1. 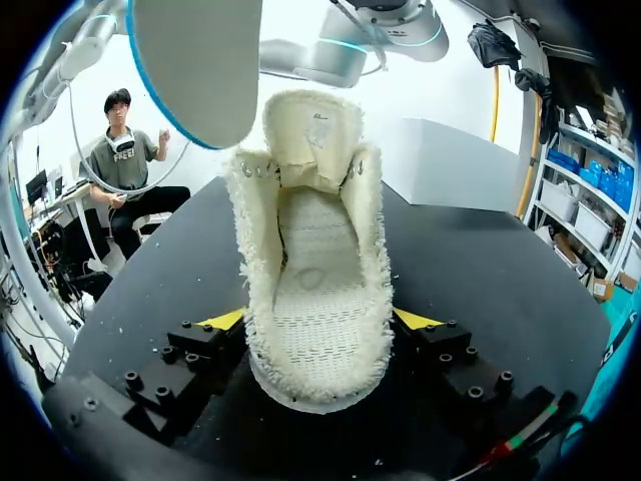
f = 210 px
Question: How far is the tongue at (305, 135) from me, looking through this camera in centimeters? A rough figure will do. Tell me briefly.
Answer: It's 17 centimetres away.

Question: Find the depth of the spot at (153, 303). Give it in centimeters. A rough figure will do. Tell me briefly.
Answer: Looks like 13 centimetres.

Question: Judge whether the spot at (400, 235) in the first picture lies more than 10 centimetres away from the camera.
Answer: Yes

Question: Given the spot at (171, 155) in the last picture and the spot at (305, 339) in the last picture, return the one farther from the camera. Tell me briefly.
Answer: It would be the spot at (171, 155) in the last picture.

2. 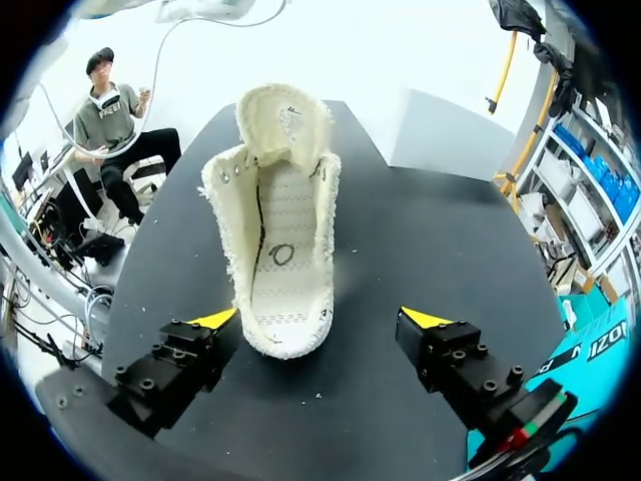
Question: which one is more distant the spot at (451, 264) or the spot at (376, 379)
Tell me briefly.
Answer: The spot at (451, 264).

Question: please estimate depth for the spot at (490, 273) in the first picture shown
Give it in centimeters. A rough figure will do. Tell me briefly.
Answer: 17 centimetres or so.

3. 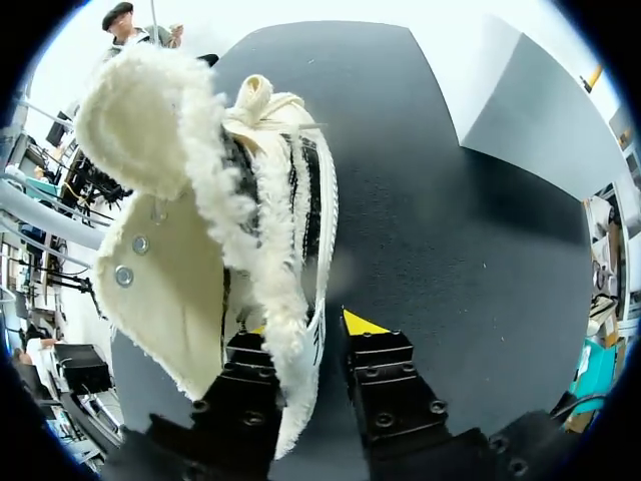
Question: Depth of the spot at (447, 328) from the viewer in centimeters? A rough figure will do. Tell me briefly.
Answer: 13 centimetres.

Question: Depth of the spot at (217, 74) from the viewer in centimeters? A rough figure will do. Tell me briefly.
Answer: I'd say 24 centimetres.

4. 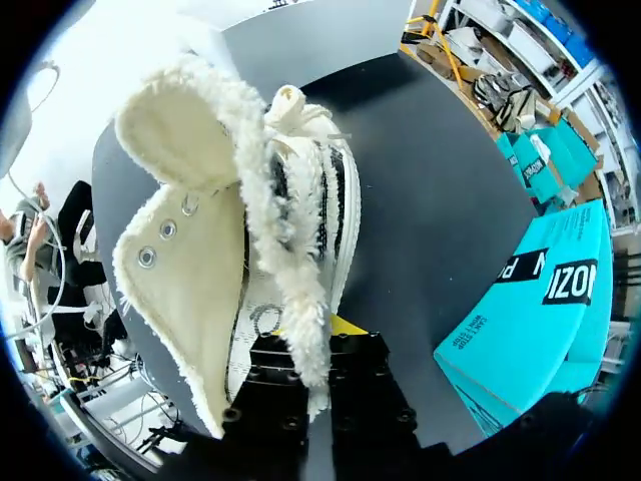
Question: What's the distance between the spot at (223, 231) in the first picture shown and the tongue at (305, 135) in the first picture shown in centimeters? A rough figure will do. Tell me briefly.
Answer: It's about 14 centimetres.

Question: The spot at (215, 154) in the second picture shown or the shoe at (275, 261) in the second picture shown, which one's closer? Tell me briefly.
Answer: The shoe at (275, 261) in the second picture shown sits closer.

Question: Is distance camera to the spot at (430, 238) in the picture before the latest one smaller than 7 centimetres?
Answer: No

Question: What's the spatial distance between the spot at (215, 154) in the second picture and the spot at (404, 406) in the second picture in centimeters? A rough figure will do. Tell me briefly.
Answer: I get 43 centimetres.

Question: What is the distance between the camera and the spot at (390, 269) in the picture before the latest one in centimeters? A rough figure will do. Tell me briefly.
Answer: Depth: 14 centimetres.

